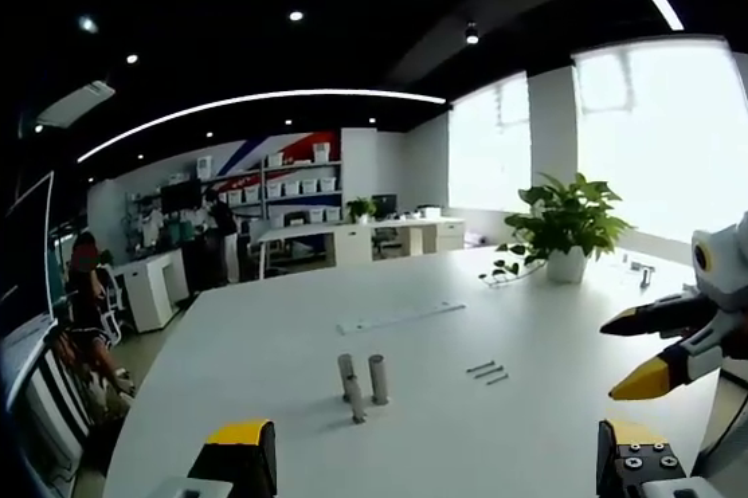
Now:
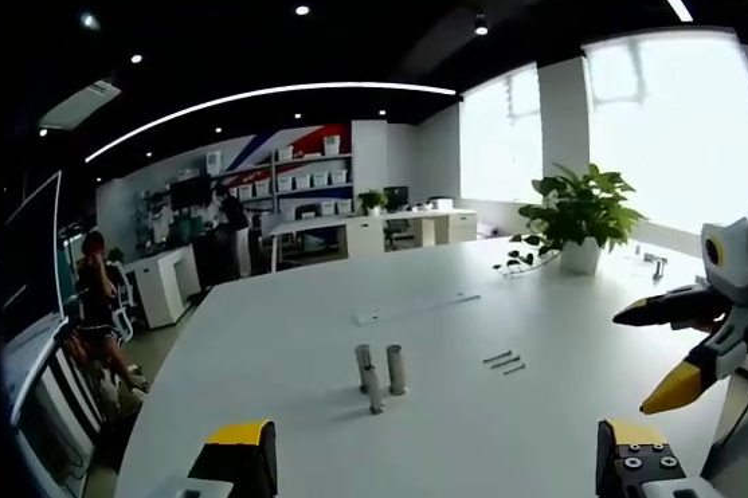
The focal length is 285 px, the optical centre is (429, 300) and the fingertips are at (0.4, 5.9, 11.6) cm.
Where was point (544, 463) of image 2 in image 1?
[529, 474]
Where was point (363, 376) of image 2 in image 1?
[345, 386]
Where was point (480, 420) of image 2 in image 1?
[463, 430]
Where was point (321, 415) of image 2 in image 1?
[305, 424]
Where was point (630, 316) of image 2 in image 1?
[618, 325]
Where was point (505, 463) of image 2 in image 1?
[489, 473]
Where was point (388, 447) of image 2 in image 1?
[376, 453]
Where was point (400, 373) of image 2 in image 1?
[383, 383]
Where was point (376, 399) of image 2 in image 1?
[359, 409]
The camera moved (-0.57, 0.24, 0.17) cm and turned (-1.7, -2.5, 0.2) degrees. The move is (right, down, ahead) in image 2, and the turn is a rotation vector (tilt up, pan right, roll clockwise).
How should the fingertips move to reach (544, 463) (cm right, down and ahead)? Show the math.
Match in image 1: (529, 474)
Lens distortion: too large to triangulate
Estimated depth ≈ 23.5 cm
Right of the camera ≈ 11.6 cm
Down from the camera ≈ 16.4 cm
From the fingertips = (right, down, depth) − fingertips = (11.6, 16.4, 23.5) − (0.4, 5.9, 11.6) = (11.2, 10.5, 11.9) cm
Would the fingertips close on that exact spot? no
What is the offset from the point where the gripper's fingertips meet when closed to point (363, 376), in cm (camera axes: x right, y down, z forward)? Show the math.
Match in image 1: (345, 386)
Lens distortion: small
Corrected for the turn = (345, 386) rotated by (1.7, 2.5, -0.2) degrees = (359, 376)
Disparity in x = 359 − 363 = -4 px, too small to triangulate
Estimated depth ≈ 34.7 cm
Right of the camera ≈ -8.4 cm
Down from the camera ≈ 9.7 cm
From the fingertips = (right, down, depth) − fingertips = (-8.4, 9.7, 34.7) − (0.4, 5.9, 11.6) = (-8.8, 3.8, 23.1) cm
Would the fingertips close on that exact spot? no
